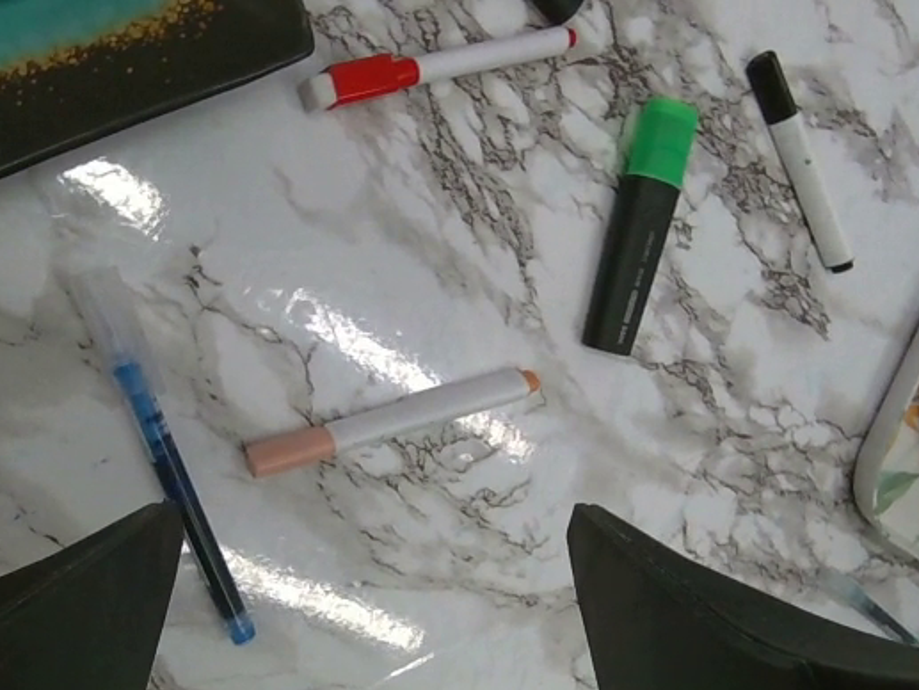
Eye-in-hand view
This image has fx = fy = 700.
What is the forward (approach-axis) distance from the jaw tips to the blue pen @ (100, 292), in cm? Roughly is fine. 9 centimetres
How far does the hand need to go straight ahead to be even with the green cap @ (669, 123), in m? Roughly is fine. 0.20 metres
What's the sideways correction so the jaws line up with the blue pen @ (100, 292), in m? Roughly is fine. left: 0.09 metres
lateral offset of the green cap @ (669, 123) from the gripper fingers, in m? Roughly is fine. right: 0.12 metres
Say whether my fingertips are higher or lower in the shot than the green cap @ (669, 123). lower
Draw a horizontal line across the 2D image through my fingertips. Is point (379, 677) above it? no
